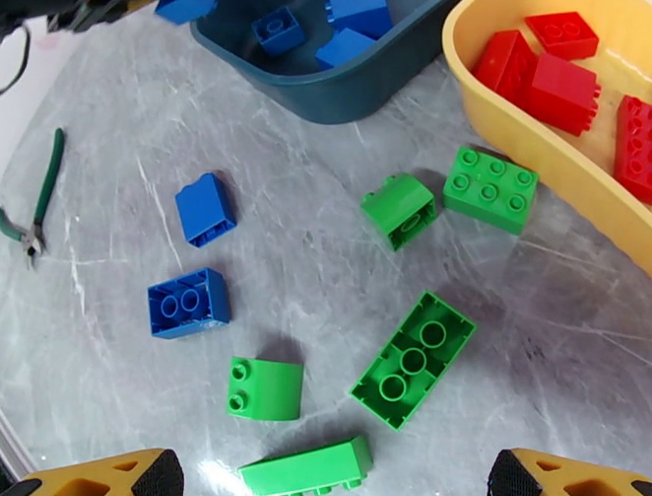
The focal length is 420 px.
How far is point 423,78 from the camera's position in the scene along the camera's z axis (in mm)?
260

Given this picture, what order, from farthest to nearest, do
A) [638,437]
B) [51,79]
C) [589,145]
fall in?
[51,79] > [589,145] > [638,437]

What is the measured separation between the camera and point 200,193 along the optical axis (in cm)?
26.3

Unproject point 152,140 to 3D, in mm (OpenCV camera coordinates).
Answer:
(-144, -90, 316)

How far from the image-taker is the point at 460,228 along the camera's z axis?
0.225 meters

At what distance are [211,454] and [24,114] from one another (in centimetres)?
49.8

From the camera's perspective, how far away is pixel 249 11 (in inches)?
11.44

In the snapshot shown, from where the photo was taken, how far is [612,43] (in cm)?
21.5

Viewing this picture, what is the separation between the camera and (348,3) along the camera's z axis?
0.255 metres

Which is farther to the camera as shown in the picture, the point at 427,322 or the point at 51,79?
the point at 51,79

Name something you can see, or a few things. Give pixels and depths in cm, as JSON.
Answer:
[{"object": "table", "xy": [568, 361], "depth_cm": 18.7}, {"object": "yellow tub", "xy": [539, 164], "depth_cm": 19.3}, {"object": "six-stud block", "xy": [489, 187], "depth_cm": 20.7}, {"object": "reds", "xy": [558, 92], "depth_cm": 19.4}]

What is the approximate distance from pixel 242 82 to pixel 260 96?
2.6cm

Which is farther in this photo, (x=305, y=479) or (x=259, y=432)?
(x=259, y=432)

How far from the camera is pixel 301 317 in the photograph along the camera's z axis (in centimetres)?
23.6

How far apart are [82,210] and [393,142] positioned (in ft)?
0.881

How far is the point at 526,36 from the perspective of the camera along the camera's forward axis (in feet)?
0.776

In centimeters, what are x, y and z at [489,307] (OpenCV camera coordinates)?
(8.7, 3.1, 20.8)

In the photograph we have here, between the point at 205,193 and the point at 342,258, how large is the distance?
0.327 ft
